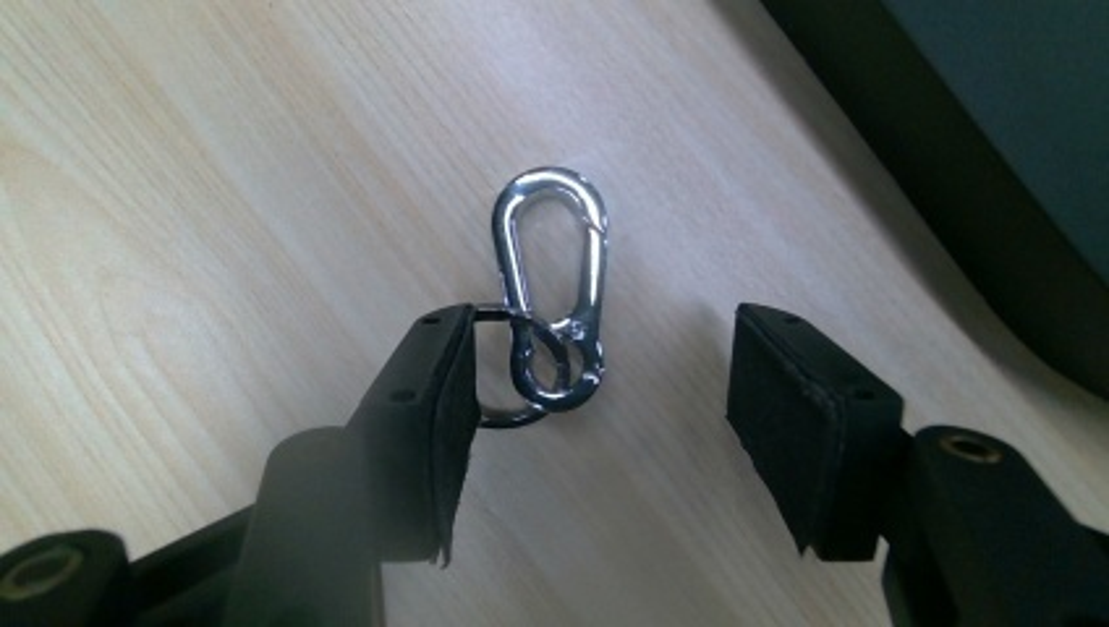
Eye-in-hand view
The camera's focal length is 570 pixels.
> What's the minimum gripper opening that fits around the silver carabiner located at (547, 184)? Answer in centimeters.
2.0
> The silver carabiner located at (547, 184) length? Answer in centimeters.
5.0
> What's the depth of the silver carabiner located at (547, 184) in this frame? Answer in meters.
0.117
